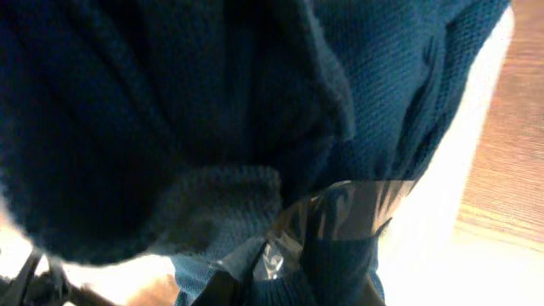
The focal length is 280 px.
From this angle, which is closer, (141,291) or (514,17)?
(514,17)

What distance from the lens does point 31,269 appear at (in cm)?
29.0

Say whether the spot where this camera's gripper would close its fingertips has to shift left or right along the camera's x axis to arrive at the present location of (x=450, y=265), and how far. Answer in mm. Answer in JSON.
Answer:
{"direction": "right", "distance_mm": 198}

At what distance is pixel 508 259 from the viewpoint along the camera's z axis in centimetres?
27.8

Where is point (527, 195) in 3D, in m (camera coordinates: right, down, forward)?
(0.258, 0.043, 0.273)

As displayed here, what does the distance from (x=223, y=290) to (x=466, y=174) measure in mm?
319

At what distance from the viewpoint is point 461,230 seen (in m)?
0.294

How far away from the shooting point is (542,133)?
0.269 m

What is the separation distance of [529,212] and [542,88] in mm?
123

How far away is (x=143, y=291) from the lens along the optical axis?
46.4cm

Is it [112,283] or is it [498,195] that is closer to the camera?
[498,195]

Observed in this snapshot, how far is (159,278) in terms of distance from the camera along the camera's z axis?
1.476ft

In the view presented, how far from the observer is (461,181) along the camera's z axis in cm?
29.2

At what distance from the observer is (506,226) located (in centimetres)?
27.9

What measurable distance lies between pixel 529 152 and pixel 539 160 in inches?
0.41

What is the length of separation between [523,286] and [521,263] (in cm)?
2.2

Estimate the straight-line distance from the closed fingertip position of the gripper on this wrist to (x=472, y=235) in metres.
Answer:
0.296

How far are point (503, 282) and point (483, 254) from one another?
31 mm

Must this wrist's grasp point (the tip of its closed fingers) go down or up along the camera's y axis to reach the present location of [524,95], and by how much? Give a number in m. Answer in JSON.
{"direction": "up", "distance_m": 0.091}

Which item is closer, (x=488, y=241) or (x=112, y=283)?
(x=488, y=241)

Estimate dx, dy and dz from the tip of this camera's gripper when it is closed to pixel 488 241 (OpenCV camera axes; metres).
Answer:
(0.228, 0.059, 0.190)

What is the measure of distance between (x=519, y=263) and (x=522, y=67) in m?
0.198

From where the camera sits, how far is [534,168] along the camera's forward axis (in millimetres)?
271

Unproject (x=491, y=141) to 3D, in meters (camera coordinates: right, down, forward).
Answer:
(0.231, -0.011, 0.284)

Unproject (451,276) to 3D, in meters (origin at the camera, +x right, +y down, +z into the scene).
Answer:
(0.198, 0.136, 0.297)
